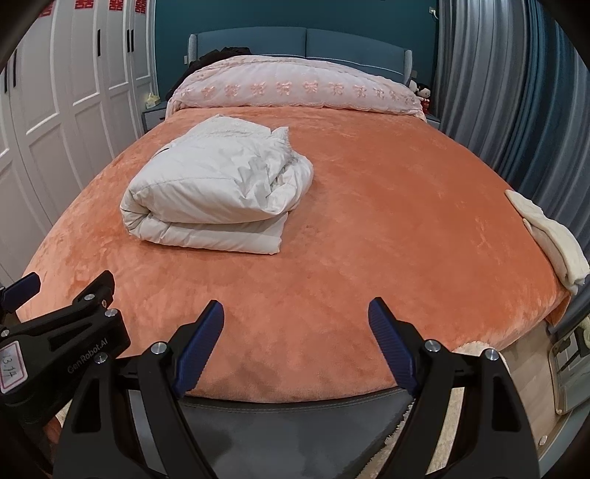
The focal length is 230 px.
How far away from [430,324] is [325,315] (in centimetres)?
15.6

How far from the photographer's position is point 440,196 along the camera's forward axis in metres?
0.507

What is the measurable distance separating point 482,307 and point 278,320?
34.0cm

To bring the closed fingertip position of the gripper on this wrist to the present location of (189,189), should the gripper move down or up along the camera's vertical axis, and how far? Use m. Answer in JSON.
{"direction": "up", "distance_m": 0.104}

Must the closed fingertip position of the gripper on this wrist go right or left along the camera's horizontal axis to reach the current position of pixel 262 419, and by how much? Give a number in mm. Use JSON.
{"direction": "left", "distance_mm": 35}

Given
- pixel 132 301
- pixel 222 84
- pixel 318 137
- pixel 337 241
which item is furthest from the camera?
pixel 222 84

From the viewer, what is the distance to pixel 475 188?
57.8 centimetres

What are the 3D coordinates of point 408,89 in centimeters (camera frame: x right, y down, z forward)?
(89.2, -116.9, 130.2)

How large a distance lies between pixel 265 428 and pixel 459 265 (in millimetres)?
406

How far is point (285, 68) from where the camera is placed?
1.059 meters

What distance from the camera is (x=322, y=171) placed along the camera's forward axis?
1.799 ft

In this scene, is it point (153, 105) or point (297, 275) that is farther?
point (153, 105)

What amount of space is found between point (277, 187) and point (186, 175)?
14.4 cm

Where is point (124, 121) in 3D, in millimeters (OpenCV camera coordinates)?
(-1354, -957, 1259)

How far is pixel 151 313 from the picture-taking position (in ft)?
0.828

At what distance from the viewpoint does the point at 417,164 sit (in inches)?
25.48

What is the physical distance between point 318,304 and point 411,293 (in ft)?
0.482

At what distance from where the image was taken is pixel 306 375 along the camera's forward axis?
226 millimetres

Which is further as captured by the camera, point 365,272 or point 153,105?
point 153,105

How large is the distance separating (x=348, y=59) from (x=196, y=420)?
7.321ft

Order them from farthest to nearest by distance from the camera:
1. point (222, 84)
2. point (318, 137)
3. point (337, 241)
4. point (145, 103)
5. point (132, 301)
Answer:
point (145, 103), point (222, 84), point (318, 137), point (337, 241), point (132, 301)

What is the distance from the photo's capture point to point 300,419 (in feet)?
0.644

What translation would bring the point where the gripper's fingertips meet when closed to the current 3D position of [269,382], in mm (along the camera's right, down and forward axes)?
(-28, 122, 88)

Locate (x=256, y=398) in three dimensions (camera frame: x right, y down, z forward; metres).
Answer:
(-0.041, 0.174, 0.204)

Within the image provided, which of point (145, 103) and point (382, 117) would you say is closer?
point (382, 117)

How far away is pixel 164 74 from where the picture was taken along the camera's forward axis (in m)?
1.520

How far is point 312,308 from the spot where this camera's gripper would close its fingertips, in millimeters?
165
